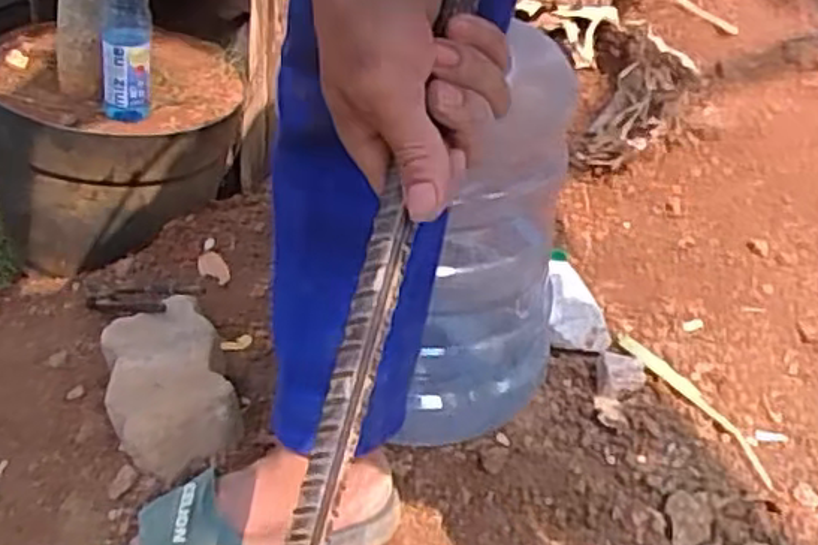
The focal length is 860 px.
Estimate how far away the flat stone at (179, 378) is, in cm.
85.6
